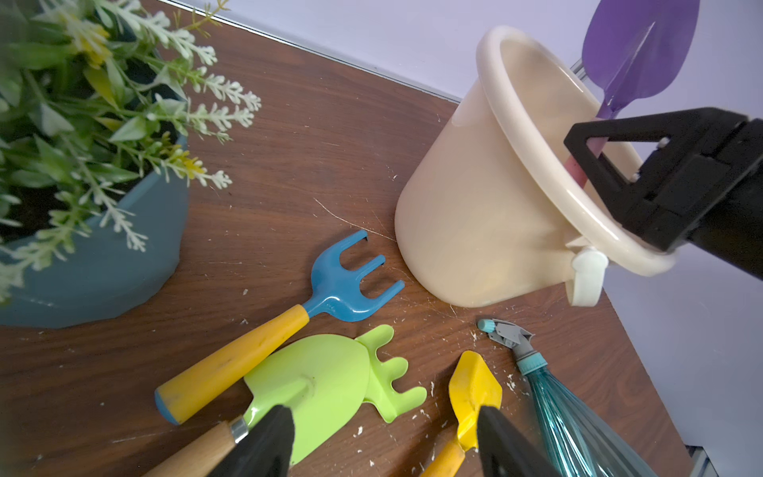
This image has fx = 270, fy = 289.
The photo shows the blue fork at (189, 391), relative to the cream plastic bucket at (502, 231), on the left.
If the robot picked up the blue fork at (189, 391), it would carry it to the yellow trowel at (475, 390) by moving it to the right in the frame.
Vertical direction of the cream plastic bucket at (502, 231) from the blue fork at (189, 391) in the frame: up
